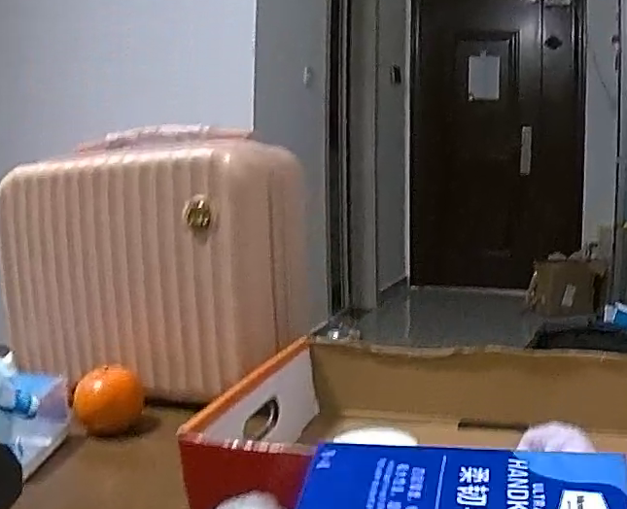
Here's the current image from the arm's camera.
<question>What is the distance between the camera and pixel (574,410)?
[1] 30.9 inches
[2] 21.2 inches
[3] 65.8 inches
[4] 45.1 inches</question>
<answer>2</answer>
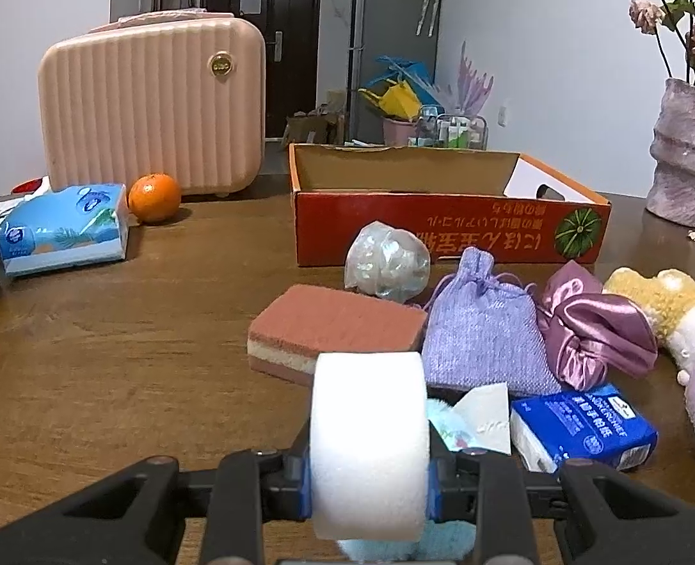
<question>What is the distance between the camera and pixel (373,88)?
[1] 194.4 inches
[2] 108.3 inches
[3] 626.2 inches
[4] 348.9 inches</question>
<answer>2</answer>
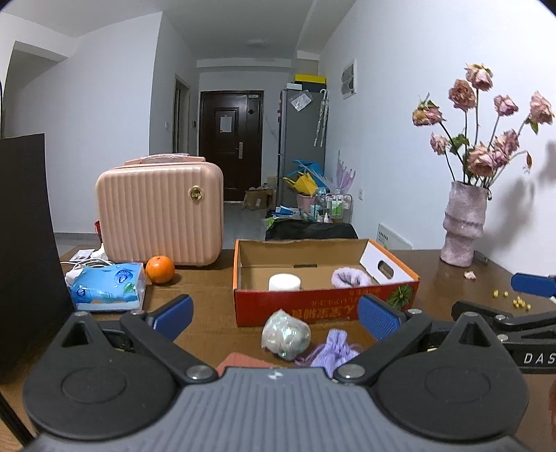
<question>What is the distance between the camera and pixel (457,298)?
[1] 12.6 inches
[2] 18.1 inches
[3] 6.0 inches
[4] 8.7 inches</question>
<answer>2</answer>
